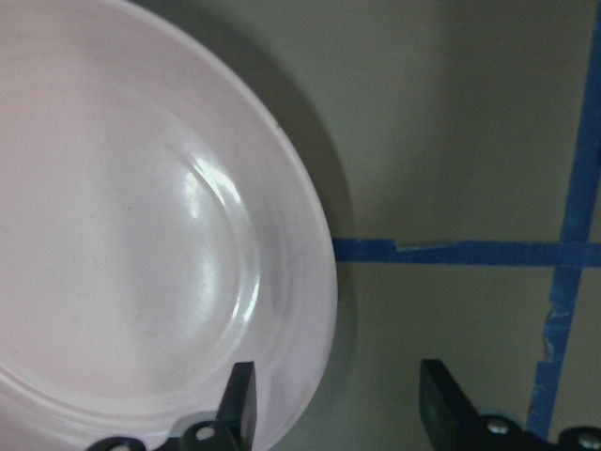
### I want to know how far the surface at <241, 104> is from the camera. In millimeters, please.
Close to 140 millimeters.

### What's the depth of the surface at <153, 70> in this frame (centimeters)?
The camera is 14.5 centimeters from the surface at <153, 70>.

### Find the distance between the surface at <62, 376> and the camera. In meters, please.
It's 0.197 meters away.

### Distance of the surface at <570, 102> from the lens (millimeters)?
Roughly 146 millimeters.

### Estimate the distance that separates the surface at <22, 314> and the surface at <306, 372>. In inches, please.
They're about 5.0 inches apart.

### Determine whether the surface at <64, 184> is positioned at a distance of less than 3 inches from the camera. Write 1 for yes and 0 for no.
0

